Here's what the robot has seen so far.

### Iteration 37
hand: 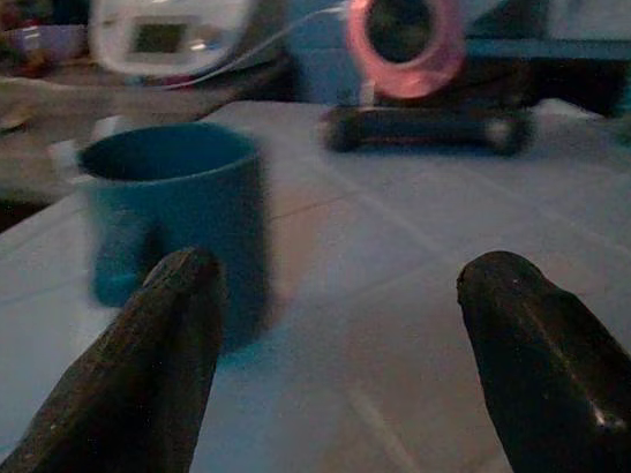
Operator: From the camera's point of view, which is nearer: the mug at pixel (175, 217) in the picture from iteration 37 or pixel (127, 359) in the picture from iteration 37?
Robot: pixel (127, 359) in the picture from iteration 37
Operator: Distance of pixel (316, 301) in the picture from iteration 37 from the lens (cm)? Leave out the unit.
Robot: 25.0

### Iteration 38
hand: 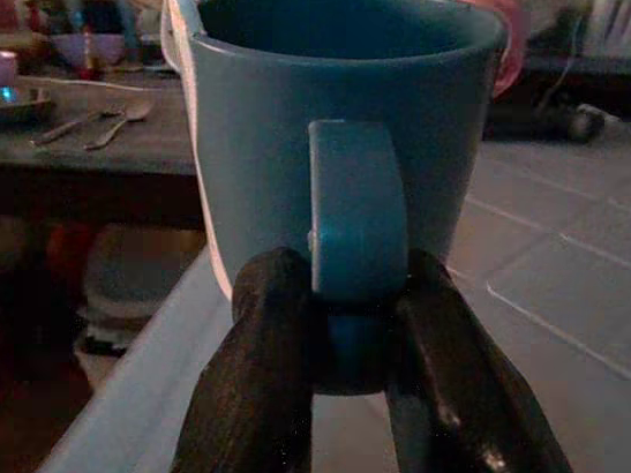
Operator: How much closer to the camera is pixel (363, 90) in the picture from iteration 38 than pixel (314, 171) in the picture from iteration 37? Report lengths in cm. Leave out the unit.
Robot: 35.0

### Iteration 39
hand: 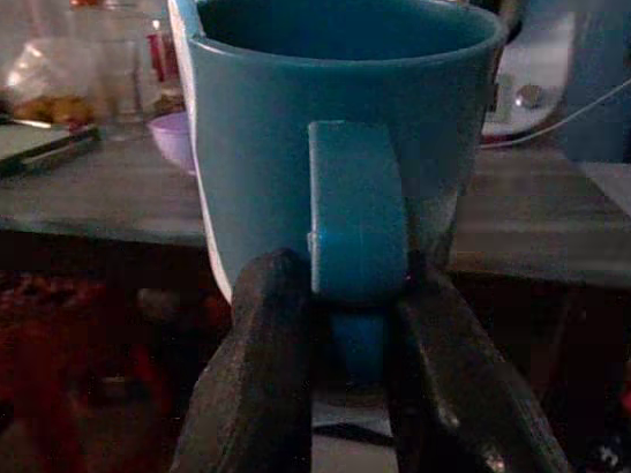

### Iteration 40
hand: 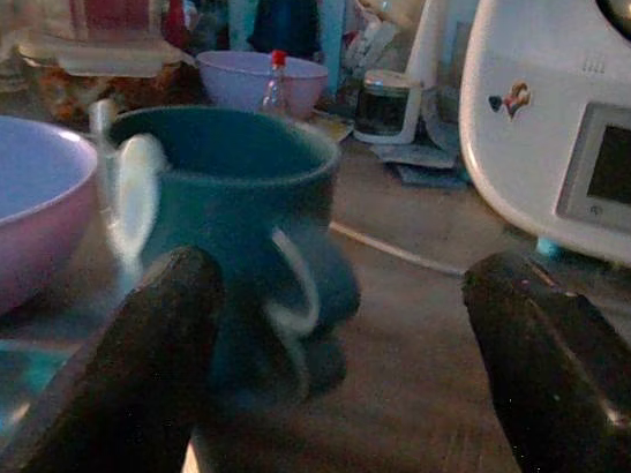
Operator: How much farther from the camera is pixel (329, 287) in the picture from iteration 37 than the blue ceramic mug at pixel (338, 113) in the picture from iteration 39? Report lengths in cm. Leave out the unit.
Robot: 18.0
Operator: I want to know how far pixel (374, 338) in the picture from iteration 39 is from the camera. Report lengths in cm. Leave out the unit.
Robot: 7.9
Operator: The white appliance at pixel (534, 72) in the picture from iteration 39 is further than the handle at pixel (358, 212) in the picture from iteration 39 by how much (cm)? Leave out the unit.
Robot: 58.9
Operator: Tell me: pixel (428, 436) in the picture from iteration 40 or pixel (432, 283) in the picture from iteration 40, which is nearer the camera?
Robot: pixel (428, 436) in the picture from iteration 40
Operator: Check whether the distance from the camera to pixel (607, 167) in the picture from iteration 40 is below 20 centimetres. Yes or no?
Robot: No
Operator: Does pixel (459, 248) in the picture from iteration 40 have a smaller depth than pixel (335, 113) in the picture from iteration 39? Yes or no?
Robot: No
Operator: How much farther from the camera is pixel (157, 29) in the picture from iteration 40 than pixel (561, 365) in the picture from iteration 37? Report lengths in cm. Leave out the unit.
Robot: 43.2
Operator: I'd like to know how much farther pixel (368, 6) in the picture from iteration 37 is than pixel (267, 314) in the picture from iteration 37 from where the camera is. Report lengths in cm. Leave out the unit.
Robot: 22.4
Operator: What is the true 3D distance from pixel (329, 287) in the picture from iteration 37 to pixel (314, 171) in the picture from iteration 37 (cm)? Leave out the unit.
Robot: 19.3
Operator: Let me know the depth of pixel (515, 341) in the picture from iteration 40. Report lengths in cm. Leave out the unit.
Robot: 7.6
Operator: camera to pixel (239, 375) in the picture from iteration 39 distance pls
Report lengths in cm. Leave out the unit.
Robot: 6.0
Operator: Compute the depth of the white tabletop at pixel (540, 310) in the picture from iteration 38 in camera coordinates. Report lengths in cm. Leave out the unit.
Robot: 25.1
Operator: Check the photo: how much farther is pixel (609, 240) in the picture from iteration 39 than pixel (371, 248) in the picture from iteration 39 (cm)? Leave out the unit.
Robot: 31.7
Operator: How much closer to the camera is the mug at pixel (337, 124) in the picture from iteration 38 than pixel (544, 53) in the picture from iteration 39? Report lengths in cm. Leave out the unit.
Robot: 57.5
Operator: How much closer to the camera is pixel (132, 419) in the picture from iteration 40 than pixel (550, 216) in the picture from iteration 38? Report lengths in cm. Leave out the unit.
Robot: 30.5
